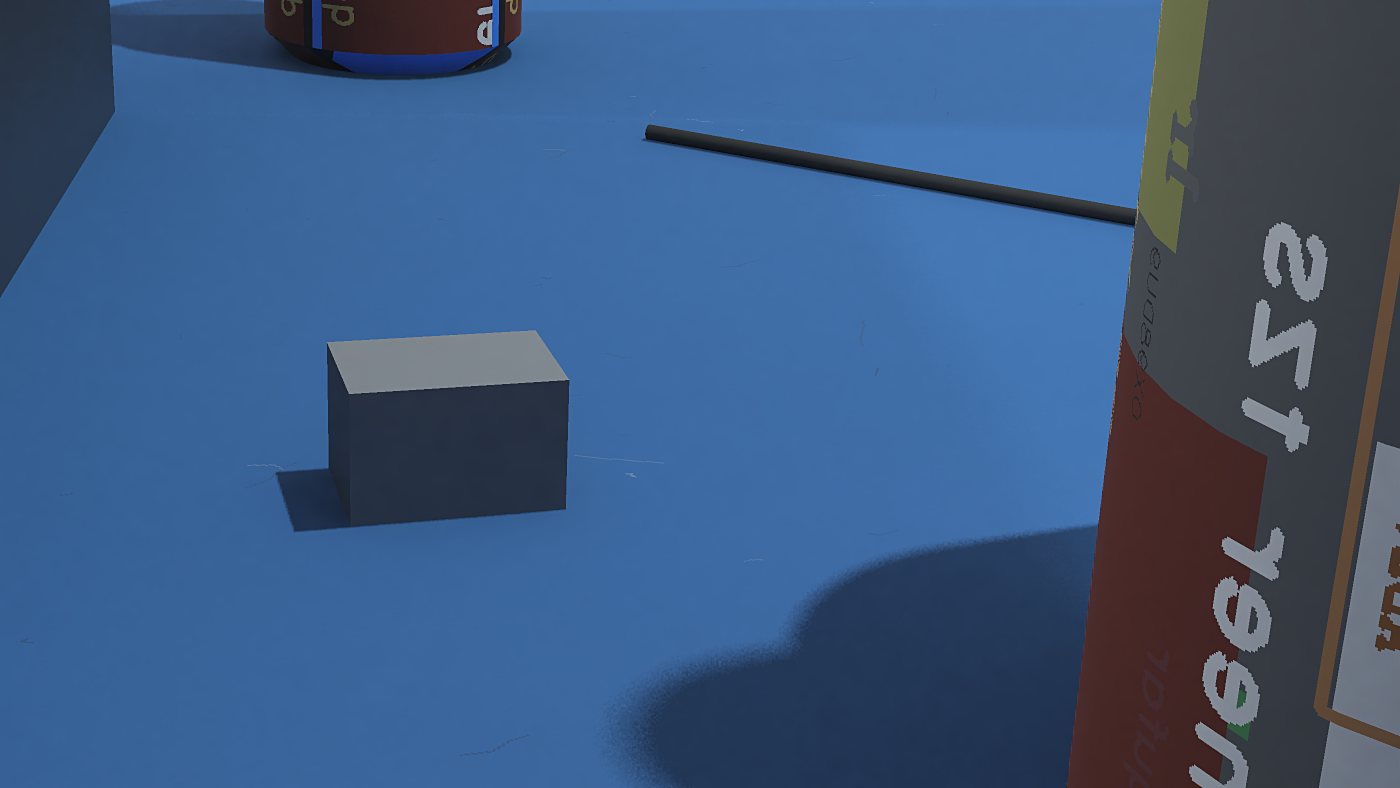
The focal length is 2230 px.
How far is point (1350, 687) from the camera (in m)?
0.163
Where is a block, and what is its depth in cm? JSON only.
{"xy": [446, 427], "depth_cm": 28.3}
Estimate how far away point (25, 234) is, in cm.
37.9
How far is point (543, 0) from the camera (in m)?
0.603
